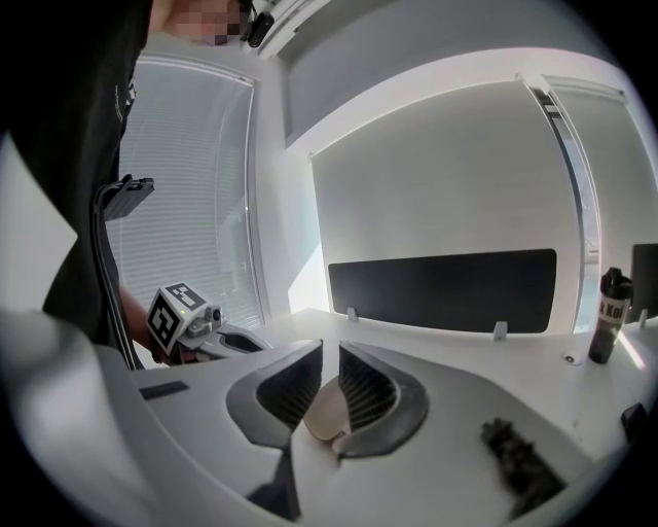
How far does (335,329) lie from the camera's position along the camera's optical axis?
58.8 centimetres

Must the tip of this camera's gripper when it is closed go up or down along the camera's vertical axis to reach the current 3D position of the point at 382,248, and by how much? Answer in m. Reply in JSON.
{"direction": "up", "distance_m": 0.120}

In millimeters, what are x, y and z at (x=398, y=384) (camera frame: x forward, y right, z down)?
(54, 29, 53)

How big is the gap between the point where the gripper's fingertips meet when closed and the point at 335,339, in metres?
0.469

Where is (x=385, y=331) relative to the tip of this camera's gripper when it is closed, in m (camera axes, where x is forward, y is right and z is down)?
(0.404, 0.198, 0.193)

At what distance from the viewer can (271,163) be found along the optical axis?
0.785 meters

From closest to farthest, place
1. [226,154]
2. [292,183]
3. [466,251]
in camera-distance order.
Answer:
[466,251]
[226,154]
[292,183]

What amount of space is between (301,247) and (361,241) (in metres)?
0.358

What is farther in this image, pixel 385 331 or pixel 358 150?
pixel 358 150

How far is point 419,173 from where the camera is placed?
0.551 metres

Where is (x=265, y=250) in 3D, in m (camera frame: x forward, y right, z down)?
(0.752, -0.334, -0.063)

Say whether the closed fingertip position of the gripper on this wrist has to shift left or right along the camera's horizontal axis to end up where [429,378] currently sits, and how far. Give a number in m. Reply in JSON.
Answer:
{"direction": "right", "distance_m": 0.052}

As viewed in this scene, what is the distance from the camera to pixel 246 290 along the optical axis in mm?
683

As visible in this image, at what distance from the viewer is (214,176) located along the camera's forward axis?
583 millimetres

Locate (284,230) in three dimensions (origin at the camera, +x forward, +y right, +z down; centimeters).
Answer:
(83.4, -26.3, -18.4)

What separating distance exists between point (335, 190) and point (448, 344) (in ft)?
2.854

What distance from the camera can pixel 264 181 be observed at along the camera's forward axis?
0.757m

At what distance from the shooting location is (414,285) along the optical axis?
0.461m

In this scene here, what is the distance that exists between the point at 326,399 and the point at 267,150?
1.130m

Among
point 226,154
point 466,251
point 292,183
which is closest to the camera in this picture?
point 466,251

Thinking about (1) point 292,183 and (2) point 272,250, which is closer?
(2) point 272,250

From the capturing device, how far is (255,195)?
72.0 centimetres

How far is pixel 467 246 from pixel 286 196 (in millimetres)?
925

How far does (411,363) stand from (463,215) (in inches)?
25.63

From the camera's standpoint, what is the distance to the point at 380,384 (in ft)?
0.209

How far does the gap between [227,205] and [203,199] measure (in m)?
0.119

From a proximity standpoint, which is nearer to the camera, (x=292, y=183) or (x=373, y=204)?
(x=373, y=204)
